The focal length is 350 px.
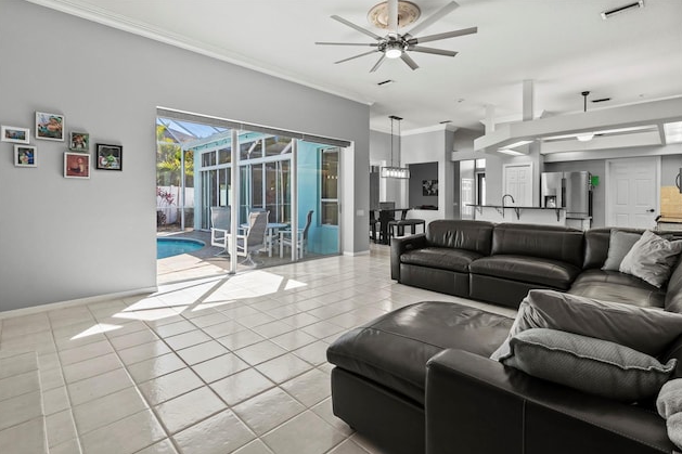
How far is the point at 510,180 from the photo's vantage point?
8.77 meters

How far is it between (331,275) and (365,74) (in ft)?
10.8

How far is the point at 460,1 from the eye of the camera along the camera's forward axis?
3.67 meters

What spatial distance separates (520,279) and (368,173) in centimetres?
423

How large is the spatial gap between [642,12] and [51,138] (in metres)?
6.44

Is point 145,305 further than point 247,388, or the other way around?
point 145,305

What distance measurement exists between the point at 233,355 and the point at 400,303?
6.49ft

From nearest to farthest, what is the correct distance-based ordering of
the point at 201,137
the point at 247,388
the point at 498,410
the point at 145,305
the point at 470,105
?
the point at 498,410, the point at 247,388, the point at 145,305, the point at 201,137, the point at 470,105

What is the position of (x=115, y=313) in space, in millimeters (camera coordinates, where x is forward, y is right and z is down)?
(3511, -2260, 869)

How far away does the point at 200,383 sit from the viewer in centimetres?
222

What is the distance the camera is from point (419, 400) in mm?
1386

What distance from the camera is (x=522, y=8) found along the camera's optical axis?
3.78 metres

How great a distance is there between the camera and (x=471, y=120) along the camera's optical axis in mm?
8869

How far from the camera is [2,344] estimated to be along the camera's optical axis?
277cm

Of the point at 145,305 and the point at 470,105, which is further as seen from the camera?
the point at 470,105

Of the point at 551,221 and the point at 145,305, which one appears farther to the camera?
the point at 551,221

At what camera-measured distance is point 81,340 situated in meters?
2.86

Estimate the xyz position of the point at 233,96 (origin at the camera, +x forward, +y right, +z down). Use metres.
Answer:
(5.04, -1.54, -1.87)

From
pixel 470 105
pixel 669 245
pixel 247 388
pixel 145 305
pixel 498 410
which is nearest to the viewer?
pixel 498 410

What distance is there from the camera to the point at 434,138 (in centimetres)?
980

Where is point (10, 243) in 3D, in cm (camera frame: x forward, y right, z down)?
(339, -320, 16)

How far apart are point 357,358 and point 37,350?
2.61 meters

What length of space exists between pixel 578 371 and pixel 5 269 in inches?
180
